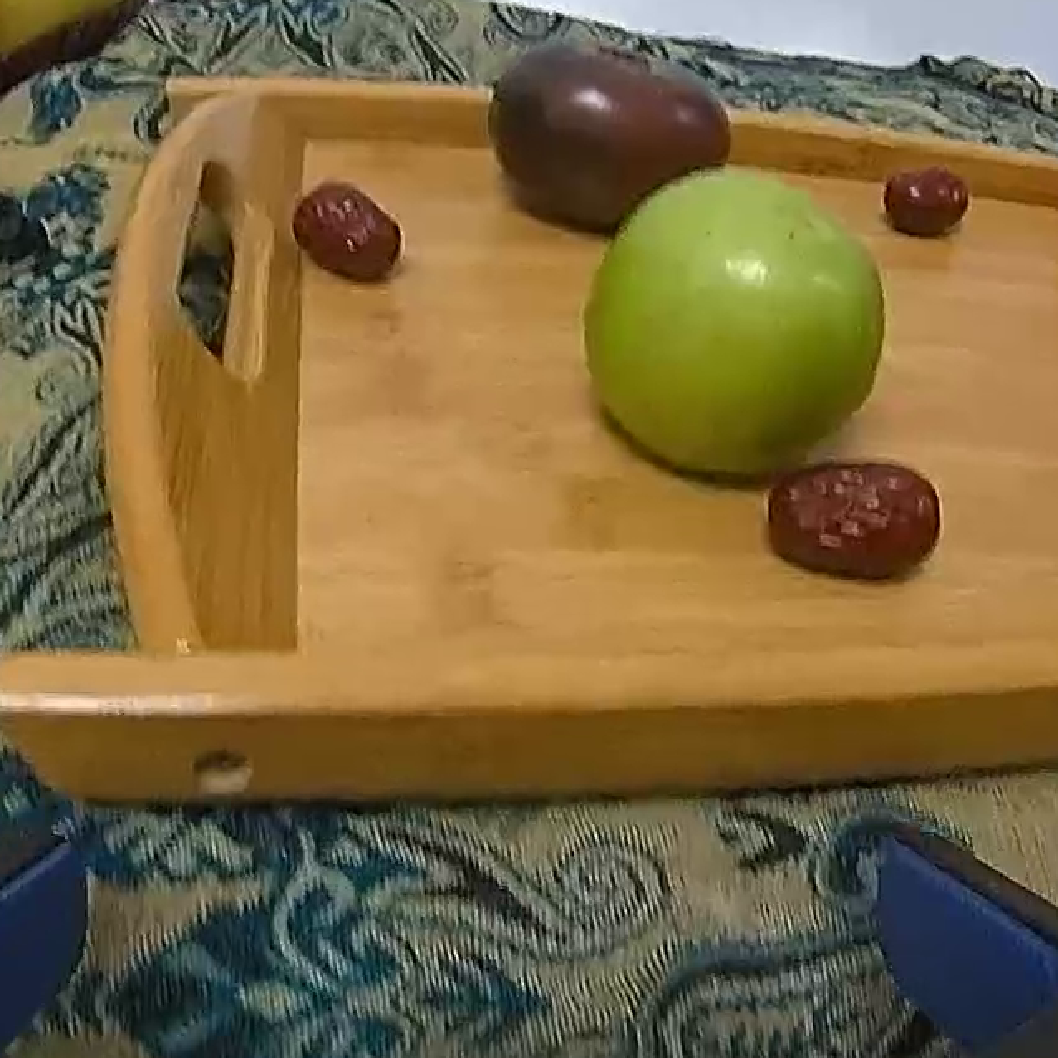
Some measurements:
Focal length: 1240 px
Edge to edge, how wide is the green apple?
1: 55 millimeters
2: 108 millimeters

1

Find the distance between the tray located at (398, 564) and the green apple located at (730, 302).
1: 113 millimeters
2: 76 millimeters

2

